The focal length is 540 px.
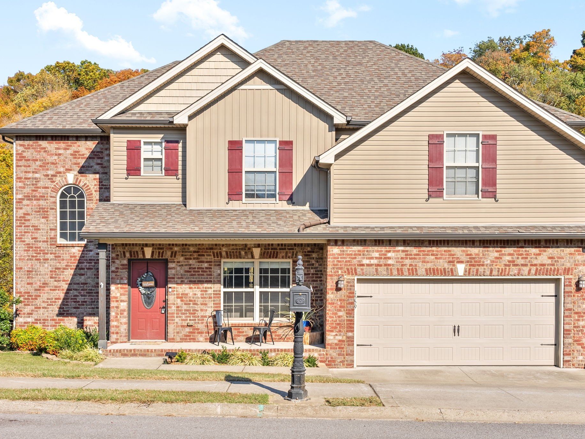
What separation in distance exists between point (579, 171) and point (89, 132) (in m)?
13.8

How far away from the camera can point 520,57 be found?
5138 centimetres

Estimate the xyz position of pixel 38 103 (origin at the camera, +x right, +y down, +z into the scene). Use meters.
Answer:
(-20.87, -9.50, 44.71)

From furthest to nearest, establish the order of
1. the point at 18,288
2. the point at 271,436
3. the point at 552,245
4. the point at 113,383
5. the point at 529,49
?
the point at 529,49
the point at 18,288
the point at 552,245
the point at 113,383
the point at 271,436

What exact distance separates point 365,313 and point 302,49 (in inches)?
409

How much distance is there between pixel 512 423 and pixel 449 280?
4889mm

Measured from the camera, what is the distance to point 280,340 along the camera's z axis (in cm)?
1457

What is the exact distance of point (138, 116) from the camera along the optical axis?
15422mm

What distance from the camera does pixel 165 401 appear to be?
9.42 meters

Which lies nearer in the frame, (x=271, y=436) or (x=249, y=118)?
(x=271, y=436)

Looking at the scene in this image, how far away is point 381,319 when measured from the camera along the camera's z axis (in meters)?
13.7

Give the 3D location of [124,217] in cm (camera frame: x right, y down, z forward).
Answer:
(-444, -6, 1436)

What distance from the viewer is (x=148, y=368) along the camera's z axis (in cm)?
1243

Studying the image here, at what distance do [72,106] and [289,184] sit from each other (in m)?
7.89

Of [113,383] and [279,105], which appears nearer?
[113,383]

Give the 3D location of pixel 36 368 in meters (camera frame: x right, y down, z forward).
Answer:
(-5.72, 3.32, 12.16)

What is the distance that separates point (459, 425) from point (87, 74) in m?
55.3

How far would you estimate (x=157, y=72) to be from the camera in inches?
732

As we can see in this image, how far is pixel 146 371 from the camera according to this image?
1171 cm

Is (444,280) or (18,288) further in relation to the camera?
(18,288)

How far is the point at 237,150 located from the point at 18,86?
184ft

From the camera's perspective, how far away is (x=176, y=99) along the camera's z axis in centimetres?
1601

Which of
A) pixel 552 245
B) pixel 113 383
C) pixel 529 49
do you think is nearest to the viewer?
pixel 113 383
